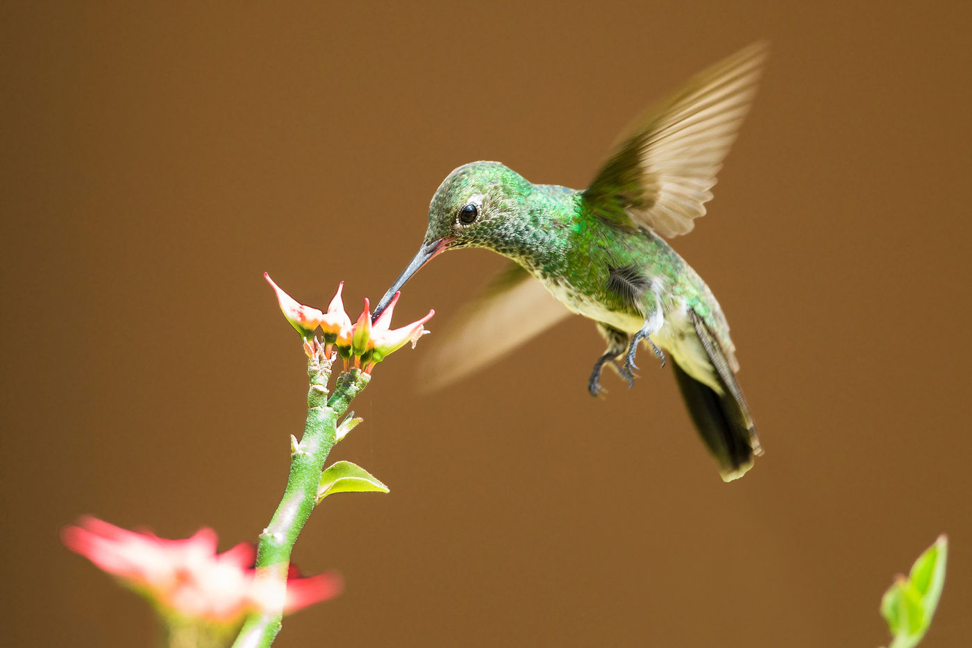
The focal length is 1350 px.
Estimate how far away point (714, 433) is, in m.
0.329
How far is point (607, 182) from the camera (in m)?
0.308
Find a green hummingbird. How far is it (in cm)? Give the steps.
Location: (612, 257)
Endpoints: (437, 381), (763, 58)
Size in pixels = sqrt((763 - 437)^2 + (381 - 58)^2) = 459 px
True size: about 10.6 cm
Depth = focal length * true size / size in pixels = 1350 * 10.6 / 459 = 31.2 cm
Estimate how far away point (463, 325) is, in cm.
33.8
